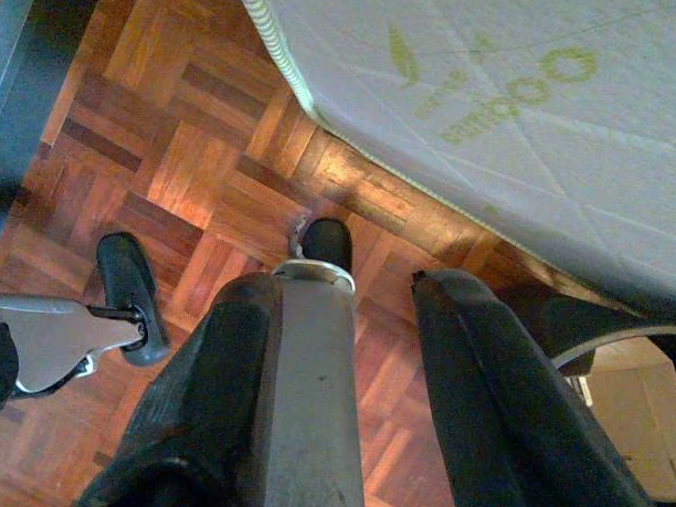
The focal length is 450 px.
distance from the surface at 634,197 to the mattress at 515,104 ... 7.9 cm.
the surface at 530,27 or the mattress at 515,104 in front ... The surface at 530,27.
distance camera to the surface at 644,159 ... 17.2 cm.
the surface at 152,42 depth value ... 64.6 cm.
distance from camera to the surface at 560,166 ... 22.7 cm.
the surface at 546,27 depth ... 13.1 cm.
